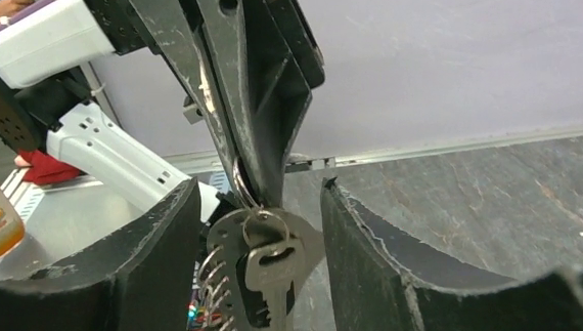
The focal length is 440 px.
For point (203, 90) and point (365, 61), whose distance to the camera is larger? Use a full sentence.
Between point (203, 90) and point (365, 61), the object deeper in the scene is point (365, 61).
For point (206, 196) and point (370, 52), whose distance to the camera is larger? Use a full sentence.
Between point (206, 196) and point (370, 52), the object deeper in the scene is point (370, 52).
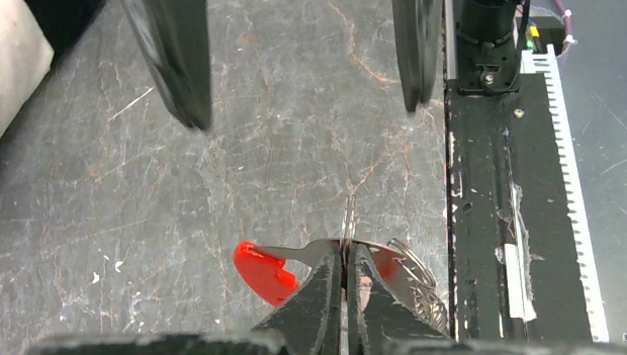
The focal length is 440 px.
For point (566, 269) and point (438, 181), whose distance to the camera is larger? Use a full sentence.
Between point (566, 269) and point (438, 181), the object deeper in the scene is point (438, 181).
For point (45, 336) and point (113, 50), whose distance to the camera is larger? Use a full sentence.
Between point (45, 336) and point (113, 50), the object deeper in the scene is point (113, 50).
